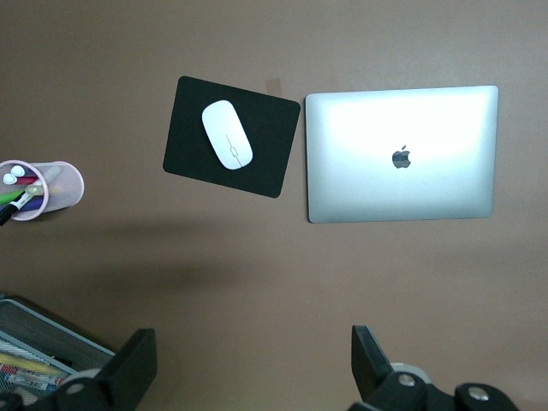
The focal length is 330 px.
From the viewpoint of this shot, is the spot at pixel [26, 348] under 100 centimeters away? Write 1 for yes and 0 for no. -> 1
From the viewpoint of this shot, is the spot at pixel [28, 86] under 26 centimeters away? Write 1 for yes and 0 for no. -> 0
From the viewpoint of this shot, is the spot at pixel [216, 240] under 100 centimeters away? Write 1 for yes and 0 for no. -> 1
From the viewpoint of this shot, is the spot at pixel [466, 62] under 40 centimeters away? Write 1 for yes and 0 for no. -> 0
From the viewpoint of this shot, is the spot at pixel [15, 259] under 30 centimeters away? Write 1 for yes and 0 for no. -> 0
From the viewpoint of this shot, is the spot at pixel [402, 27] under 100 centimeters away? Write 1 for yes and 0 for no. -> 1
